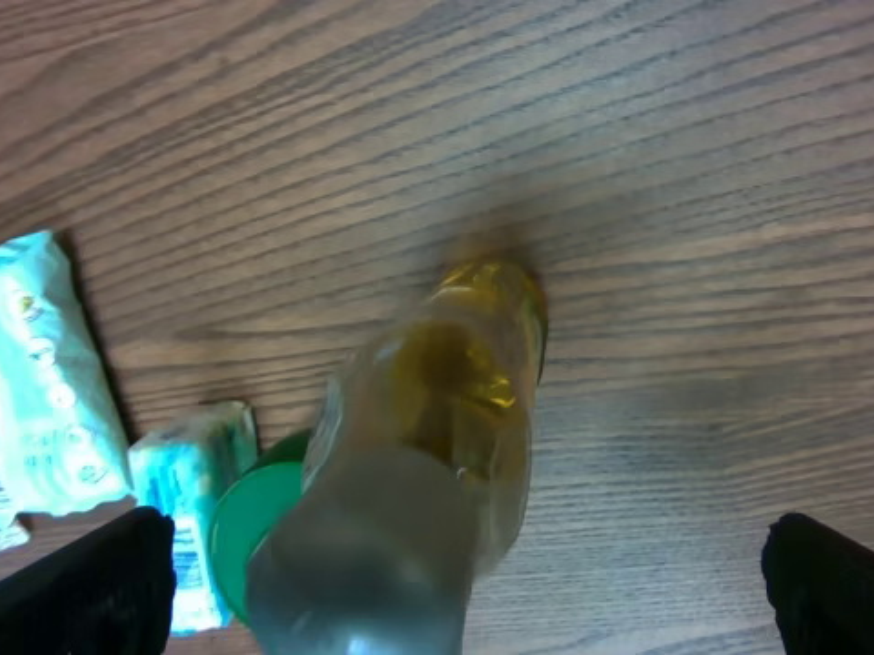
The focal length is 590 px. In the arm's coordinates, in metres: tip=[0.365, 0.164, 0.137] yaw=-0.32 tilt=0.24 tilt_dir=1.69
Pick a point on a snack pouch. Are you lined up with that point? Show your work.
Snack pouch: at (2, 353)
Going straight down, the gripper lands at: (483, 541)
Offset right in the image ≈ -0.208 m
Offset up in the image ≈ -0.007 m, after correcting for the viewing angle (in raw pixels, the point is above the landing spot)
Image right, in the arm's axes = (cos(yaw), sin(yaw)) = (cos(-0.32), sin(-0.32)) = (0.949, -0.315)
Image up, in the arm's axes = (-sin(yaw), cos(yaw)) = (0.315, 0.949)
Move = offset right × image right + offset up × image up = -0.208 × (0.949, -0.315) + (-0.007) × (0.315, 0.949) = (-0.200, 0.059) m
Goal = tip + move = (0.365, 0.164) + (-0.200, 0.059) = (0.165, 0.223) m
Length of the move = √((-0.200)² + 0.059²) = 0.209 m
Lined up (within 0.02 m)? 0.209 ≥ 0.02, so no
